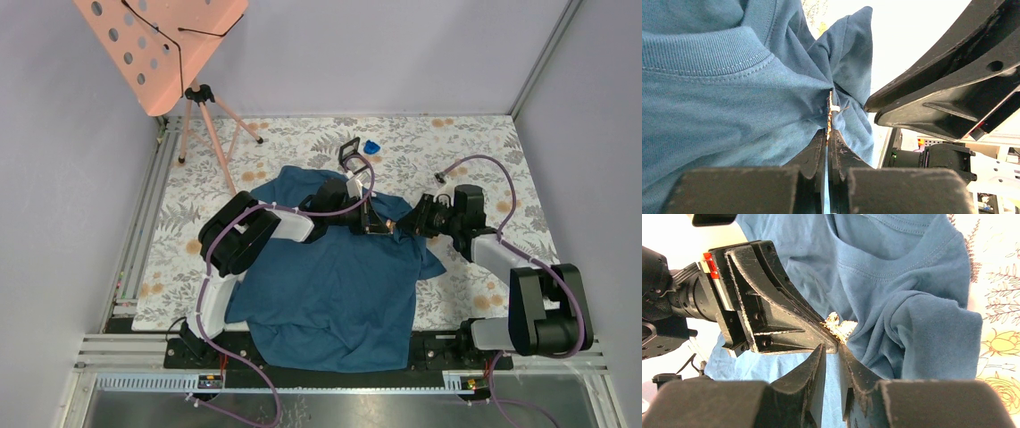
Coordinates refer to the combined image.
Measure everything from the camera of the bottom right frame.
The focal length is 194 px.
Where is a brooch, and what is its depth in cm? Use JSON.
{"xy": [839, 327], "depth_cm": 17.3}
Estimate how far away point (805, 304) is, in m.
0.18
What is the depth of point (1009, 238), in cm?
13.6
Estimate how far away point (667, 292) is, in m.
0.19
